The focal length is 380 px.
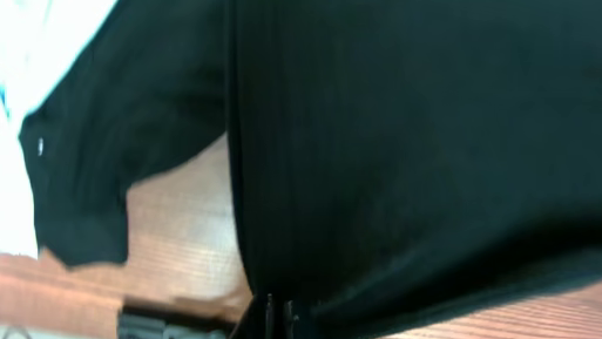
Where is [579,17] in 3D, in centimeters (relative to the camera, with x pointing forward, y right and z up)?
(28.2, 19.8, 10.9)

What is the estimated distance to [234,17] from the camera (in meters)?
0.289

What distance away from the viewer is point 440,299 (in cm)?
33.4

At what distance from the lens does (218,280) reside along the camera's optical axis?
1.258 feet

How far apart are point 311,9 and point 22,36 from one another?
0.228 m

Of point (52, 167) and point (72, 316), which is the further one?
point (72, 316)

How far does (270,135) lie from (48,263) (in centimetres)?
27.9

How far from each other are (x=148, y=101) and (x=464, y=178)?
266mm

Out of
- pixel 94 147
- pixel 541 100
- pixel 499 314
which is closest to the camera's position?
pixel 541 100

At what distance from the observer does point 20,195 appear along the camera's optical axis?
0.337 meters

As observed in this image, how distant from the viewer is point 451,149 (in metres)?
0.307

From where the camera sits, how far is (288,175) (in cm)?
31.1

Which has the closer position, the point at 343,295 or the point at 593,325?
the point at 343,295

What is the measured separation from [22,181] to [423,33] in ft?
1.187

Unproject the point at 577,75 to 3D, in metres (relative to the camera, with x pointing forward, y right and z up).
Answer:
(0.294, 0.207, 0.070)

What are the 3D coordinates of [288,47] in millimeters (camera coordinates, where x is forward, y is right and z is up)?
(292, -10, 93)

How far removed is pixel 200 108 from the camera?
0.317 metres

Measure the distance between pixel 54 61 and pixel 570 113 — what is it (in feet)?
1.342

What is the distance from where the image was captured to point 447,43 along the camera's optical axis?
290 millimetres

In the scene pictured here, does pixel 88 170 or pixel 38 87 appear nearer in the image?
pixel 38 87

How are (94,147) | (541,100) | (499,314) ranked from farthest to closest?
(499,314) > (94,147) > (541,100)

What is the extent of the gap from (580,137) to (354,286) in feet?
0.697

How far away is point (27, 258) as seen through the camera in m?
0.379
